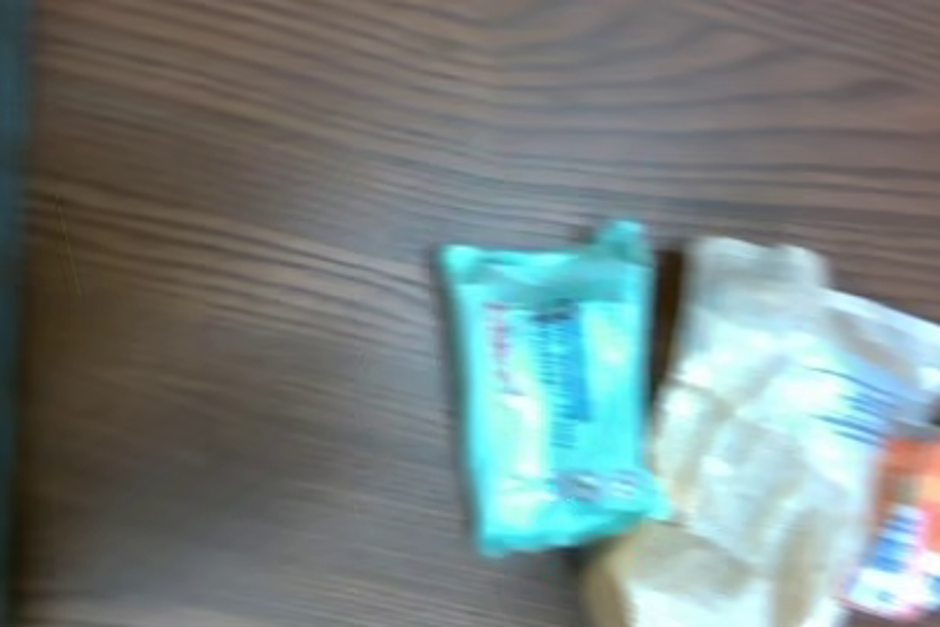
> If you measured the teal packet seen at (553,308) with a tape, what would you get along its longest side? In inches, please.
4.6 inches.
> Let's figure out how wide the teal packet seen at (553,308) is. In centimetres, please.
7.0 centimetres.
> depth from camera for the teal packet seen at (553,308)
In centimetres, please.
28.7 centimetres.
